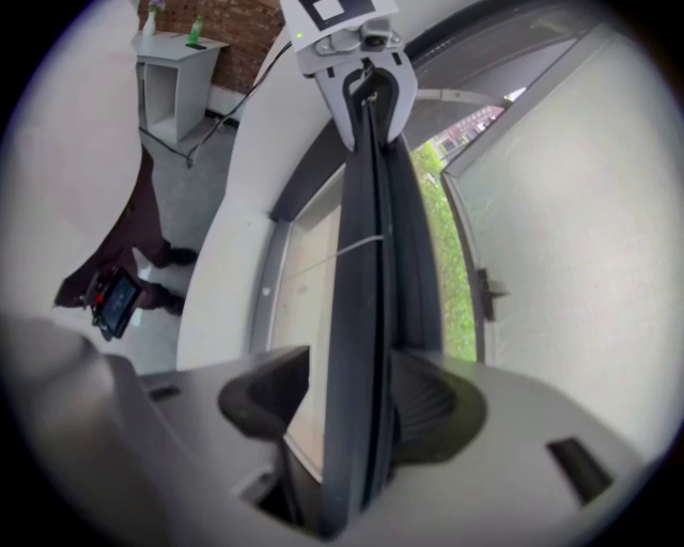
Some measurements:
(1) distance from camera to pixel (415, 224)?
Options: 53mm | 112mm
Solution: 112mm
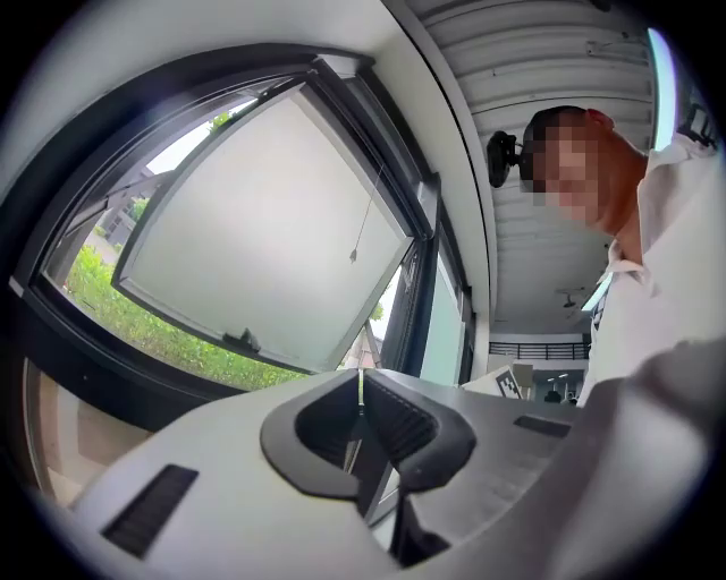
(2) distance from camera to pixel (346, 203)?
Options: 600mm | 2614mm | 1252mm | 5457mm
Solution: 600mm
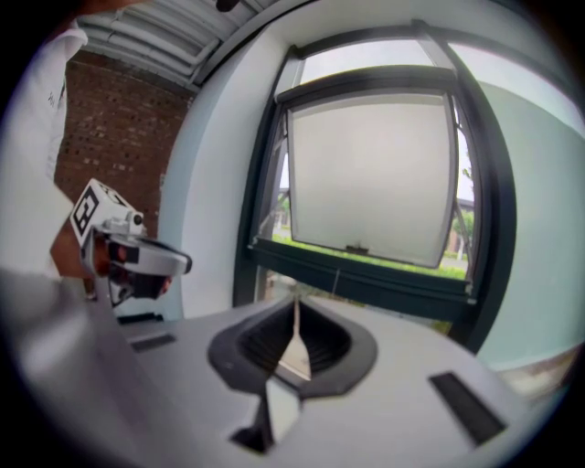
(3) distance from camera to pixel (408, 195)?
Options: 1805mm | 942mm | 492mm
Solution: 492mm
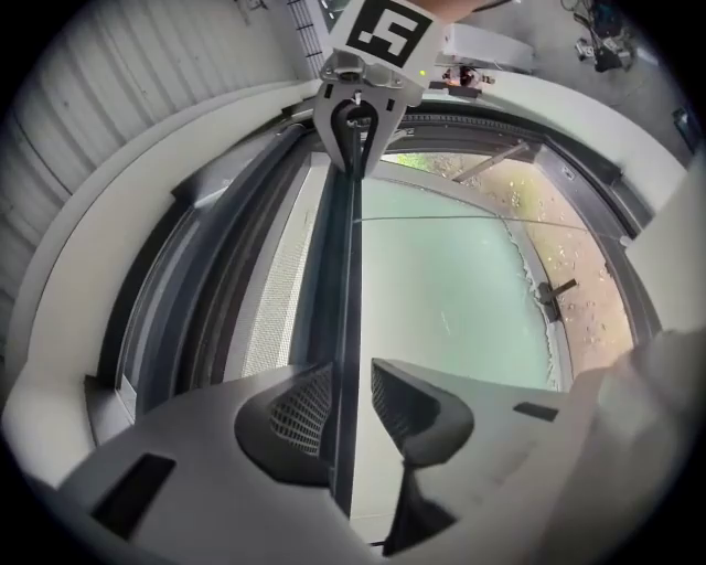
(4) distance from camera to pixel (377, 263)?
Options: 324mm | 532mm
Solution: 324mm
